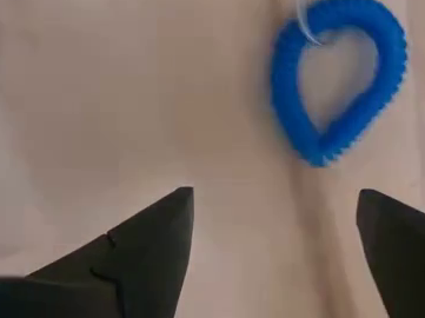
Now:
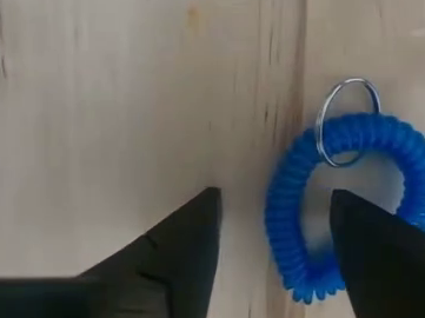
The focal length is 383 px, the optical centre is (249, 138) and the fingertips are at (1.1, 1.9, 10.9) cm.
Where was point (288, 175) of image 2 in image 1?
[283, 61]
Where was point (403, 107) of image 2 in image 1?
out of view
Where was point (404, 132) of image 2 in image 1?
[368, 6]
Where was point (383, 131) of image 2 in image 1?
[352, 8]
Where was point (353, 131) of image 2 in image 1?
[329, 12]
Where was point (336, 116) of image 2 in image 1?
[309, 2]
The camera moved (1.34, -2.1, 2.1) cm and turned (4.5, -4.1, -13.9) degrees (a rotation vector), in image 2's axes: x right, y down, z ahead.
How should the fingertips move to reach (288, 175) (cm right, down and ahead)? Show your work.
Same point in image 1: (283, 61)
Lens distortion: small
With the camera's turn undone = (283, 61) rotated by (-4.5, 4.1, 13.9) degrees = (324, 105)
Disparity in y = 105 - 175 = -70 px
Pixels from centre = 105 - 138 = -33 px
Depth = (focal length × move down - pixels from centre × move ahead) / disparity = (383 × (-2.1) - (-33) × 2.1) / (-70) = (-804.3 - (-69.3)) / (-70) = -735 / (-70) = 10.5 cm
Right of the camera = (x - centre x) × depth / focal length = (288 - 249) × 10.5 / 383 = 1.1 cm
Down from the camera = (y - centre y) × depth / focal length = (175 - 138) × 10.5 / 383 = 1.0 cm
From the fingertips = (right, down, depth) - fingertips = (1.1, 1.0, 10.5) - (1.1, 1.9, 10.9) = (0.0, -0.9, -0.4) cm
Would closing now pinch that exact spot? yes
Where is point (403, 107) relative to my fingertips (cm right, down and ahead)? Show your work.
Same point in image 1: out of view, so can't triangulate
Depth by eye ≈ 10.2 cm
Right of the camera = (x - centre x) × depth / focal length = (403 - 249) × 10.2 / 383 = 4.1 cm
Down from the camera = (y - centre y) × depth / focal length = (107 - 138) × 10.2 / 383 = -0.8 cm
From the fingertips = (right, down, depth) - fingertips = (4.1, -0.8, 10.2) - (1.1, 1.9, 10.9) = (3.0, -2.7, -0.7) cm
Would closing now pinch that exact spot? no
